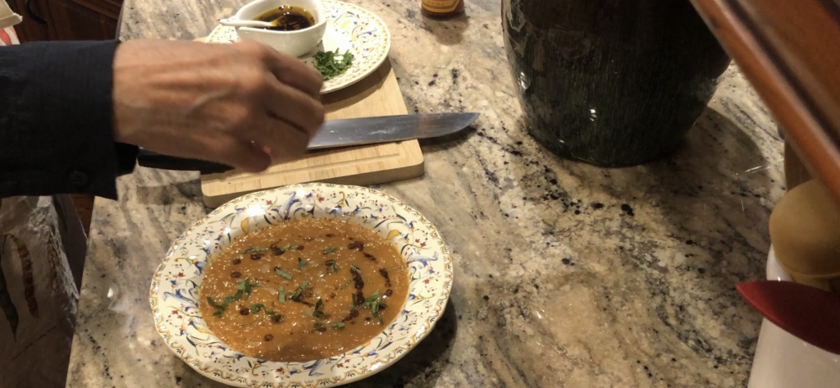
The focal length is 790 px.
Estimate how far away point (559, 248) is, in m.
0.628
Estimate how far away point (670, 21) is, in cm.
55.5
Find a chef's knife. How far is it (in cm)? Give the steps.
Pixel: (341, 136)
Endpoints: (139, 164), (477, 116)
Apparent size = sqrt((477 - 139)^2 + (164 - 116)^2) = 341 px
True size ≈ 31.0 cm
Distance from the camera = focal length * true size / apparent size = 790 * 31.0 / 341 = 71.8 cm
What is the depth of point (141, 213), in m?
0.669
